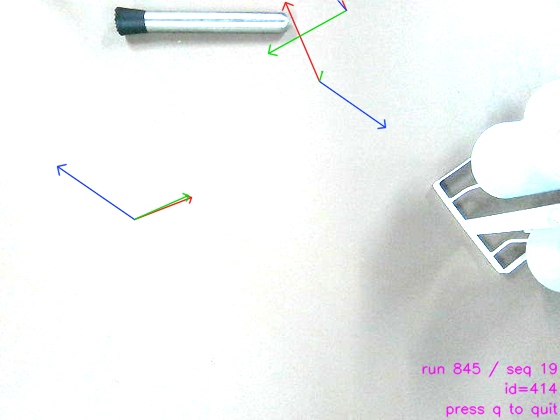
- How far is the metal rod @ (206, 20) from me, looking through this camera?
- 19.1in.
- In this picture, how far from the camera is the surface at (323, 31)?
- 20.0in.
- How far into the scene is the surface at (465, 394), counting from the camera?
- 18.4in.
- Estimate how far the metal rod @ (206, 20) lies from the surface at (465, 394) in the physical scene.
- 21.0in.
